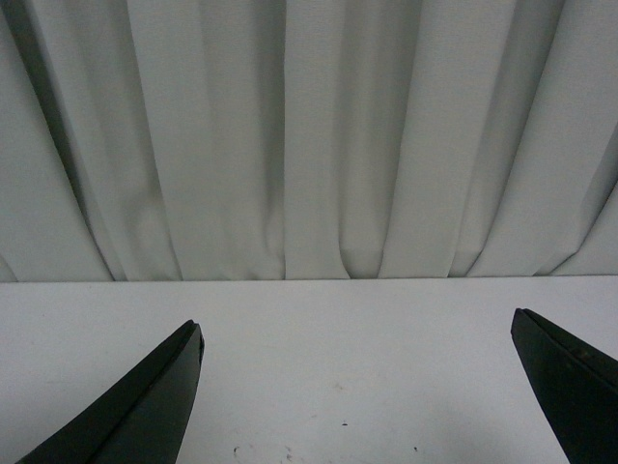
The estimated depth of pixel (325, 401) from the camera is 0.386 m.
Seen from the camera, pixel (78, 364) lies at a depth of 0.430 m.
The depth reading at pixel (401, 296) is 0.523 m.
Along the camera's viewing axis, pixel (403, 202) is 0.456 m out.
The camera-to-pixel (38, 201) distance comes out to 0.462 m.
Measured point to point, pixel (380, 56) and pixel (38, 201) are 0.431 m apart.
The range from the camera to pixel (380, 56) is 0.380 m.
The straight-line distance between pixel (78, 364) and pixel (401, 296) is 0.401 m.
